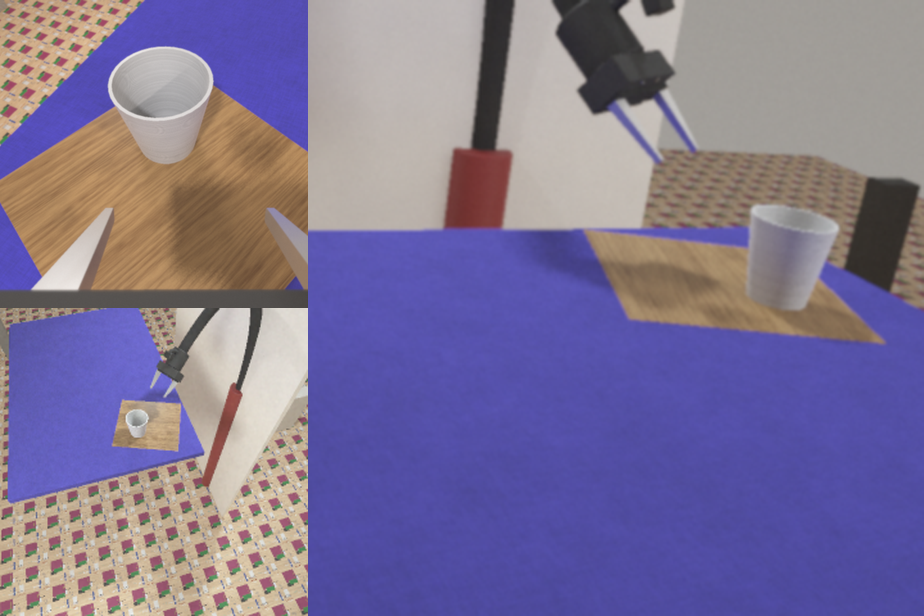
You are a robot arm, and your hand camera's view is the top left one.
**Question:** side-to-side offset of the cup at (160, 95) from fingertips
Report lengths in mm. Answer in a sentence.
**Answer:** The side-to-side move that centers the gripper on the cup at (160, 95) is 20 mm to the left.

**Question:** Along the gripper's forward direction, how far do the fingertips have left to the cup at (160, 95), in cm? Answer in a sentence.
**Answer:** Depth-wise, along the approach, the cup at (160, 95) lies in front of the fingers by 18.3 cm.

